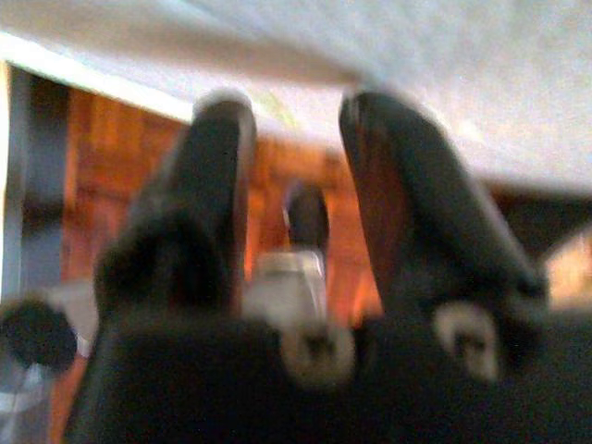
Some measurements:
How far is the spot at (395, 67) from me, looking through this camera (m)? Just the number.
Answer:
0.095
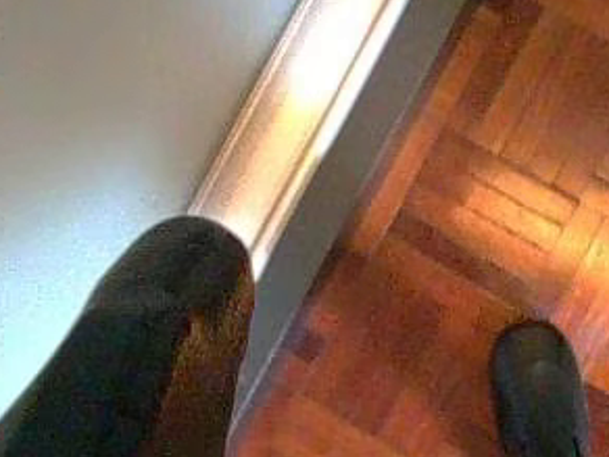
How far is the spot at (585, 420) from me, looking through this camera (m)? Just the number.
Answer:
0.604
